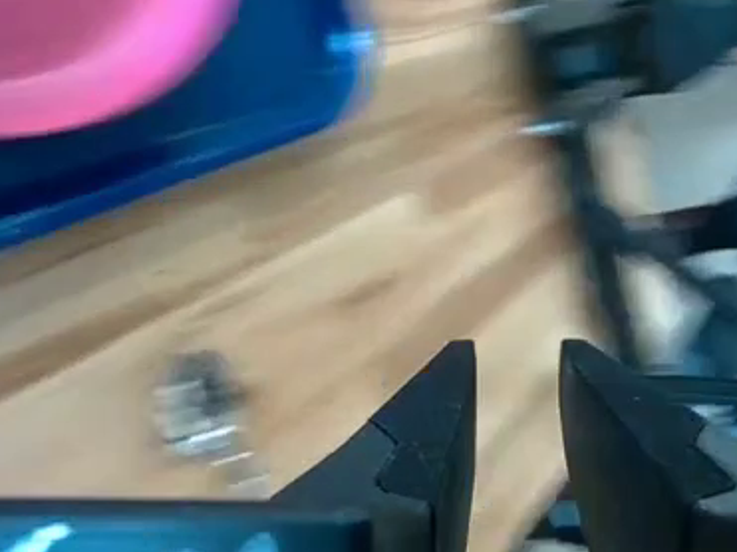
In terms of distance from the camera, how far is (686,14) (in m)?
0.478

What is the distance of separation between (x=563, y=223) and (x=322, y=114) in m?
0.326

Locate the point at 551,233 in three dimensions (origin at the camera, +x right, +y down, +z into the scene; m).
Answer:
(0.178, -0.042, 0.609)

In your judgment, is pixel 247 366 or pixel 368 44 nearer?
pixel 247 366

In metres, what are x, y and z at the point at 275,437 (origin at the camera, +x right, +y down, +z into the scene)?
(-0.053, 0.094, 0.390)

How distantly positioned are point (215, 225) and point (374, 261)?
120 millimetres

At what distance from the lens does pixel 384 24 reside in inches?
18.30

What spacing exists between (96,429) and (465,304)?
0.285m

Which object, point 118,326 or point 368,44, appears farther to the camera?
point 368,44

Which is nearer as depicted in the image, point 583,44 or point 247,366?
point 247,366

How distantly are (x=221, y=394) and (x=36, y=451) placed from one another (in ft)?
0.293

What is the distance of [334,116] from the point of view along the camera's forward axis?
398 mm

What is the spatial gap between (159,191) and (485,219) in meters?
0.279

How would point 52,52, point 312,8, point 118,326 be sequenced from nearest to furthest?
point 52,52 < point 118,326 < point 312,8

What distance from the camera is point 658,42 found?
500 millimetres

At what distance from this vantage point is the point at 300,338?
0.405 metres

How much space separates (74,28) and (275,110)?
0.116 m

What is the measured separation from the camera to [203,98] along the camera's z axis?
36.5cm

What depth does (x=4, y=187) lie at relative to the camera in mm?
300

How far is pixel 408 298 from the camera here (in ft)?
1.546

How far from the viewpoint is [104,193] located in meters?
0.309

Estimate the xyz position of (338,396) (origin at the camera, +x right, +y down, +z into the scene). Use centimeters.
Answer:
(-1.8, 7.7, 42.3)

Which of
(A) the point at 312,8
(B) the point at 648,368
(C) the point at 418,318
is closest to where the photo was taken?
(A) the point at 312,8
